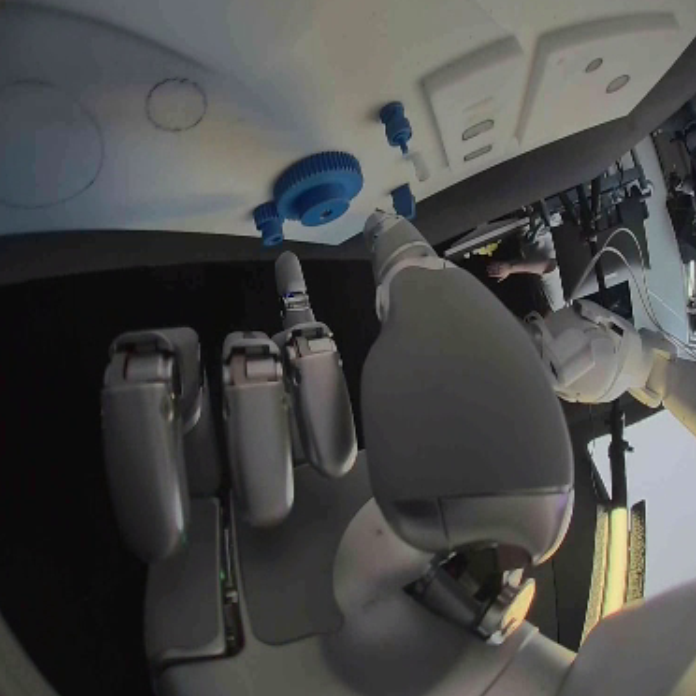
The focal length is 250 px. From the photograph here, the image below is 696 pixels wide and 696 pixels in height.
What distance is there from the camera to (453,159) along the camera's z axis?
0.529 feet

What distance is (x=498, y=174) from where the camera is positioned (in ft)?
0.80

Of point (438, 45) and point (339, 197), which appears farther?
point (339, 197)

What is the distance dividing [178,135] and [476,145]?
0.19 m

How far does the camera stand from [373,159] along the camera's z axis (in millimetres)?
153

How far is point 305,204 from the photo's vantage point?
146 millimetres

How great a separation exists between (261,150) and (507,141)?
19.3cm

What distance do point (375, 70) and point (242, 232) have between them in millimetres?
151

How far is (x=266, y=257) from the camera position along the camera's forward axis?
28.7 centimetres

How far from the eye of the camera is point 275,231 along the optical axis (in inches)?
6.58

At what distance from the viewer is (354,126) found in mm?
113

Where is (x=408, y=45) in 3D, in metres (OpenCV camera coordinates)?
(0.024, -0.095, 0.068)

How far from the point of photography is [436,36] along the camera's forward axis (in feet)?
0.21

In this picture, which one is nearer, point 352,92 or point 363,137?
point 352,92

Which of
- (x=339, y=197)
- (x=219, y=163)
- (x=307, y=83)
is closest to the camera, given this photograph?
(x=307, y=83)

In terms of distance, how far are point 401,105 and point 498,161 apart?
167 millimetres

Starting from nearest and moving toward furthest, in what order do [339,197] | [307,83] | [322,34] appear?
1. [322,34]
2. [307,83]
3. [339,197]

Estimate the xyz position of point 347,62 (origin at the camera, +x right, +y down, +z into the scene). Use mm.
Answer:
(-1, -88, 71)

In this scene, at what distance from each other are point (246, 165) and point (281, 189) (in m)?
0.03

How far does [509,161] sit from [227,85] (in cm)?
27.9

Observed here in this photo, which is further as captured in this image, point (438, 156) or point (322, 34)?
point (438, 156)

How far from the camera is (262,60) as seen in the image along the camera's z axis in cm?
6.0

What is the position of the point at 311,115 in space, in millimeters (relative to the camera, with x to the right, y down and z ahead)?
(-18, -86, 96)
